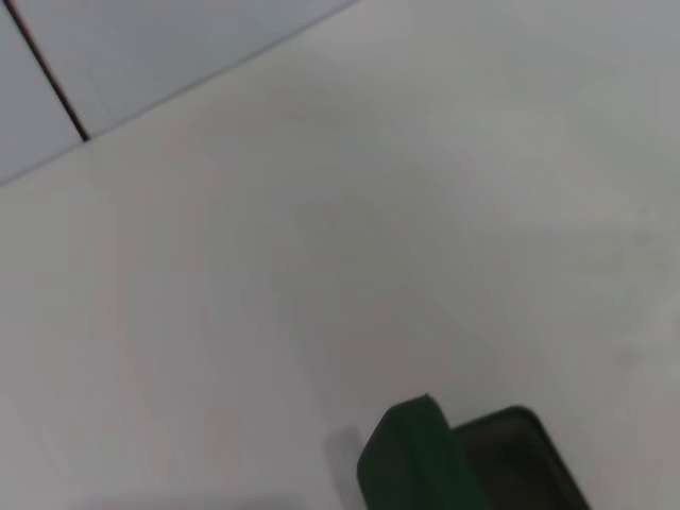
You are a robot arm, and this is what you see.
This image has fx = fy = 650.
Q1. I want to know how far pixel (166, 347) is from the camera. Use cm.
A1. The distance from the camera to pixel (166, 347) is 37.6 cm.

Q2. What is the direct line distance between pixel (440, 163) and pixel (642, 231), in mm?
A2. Pixel (440, 163) and pixel (642, 231) sit about 131 mm from each other.

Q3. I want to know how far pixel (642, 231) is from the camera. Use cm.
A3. From where the picture was taken, pixel (642, 231) is about 40.2 cm away.

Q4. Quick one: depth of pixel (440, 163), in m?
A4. In camera coordinates, pixel (440, 163) has a depth of 0.434 m.

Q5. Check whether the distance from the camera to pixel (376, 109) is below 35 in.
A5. Yep

